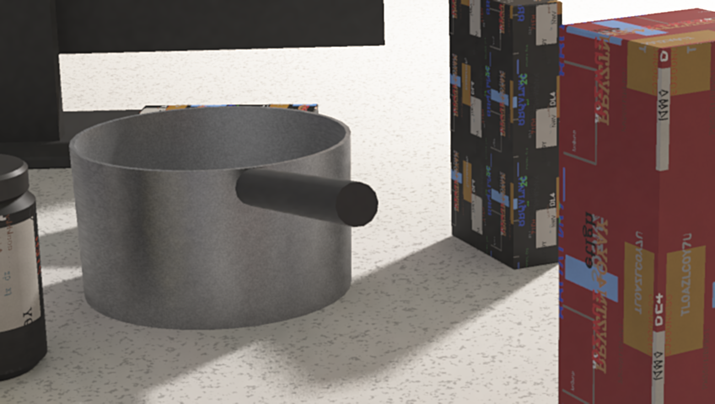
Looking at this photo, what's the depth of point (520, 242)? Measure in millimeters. 1098 millimetres.
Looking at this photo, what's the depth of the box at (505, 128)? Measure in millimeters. 1086 millimetres.
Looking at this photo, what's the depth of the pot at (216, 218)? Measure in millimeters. 990 millimetres.
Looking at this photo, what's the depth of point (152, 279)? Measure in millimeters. 1007 millimetres.
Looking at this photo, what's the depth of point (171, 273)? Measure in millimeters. 1002 millimetres.
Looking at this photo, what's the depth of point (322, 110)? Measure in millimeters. 1561 millimetres.
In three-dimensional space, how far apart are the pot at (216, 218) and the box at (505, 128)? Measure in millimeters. 204 millimetres.
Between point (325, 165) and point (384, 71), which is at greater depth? Point (384, 71).
